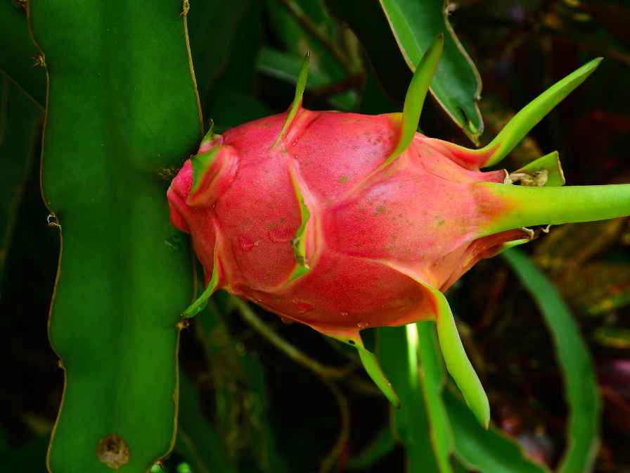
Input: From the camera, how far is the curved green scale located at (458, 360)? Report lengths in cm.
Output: 27.3
